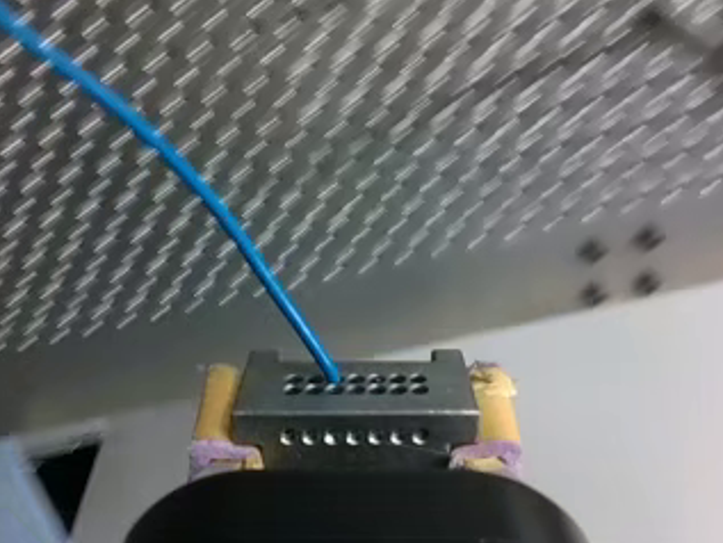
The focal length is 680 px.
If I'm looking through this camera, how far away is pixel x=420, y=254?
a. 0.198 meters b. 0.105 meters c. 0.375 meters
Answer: c.
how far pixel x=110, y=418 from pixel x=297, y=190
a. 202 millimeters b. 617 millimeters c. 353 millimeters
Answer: a.
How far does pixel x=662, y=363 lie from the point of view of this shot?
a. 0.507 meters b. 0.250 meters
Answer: a.
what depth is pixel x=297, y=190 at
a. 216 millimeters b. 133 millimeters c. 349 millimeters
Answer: c.
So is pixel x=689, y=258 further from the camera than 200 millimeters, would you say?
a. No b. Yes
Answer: b.
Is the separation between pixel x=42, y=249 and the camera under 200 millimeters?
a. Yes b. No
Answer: b.
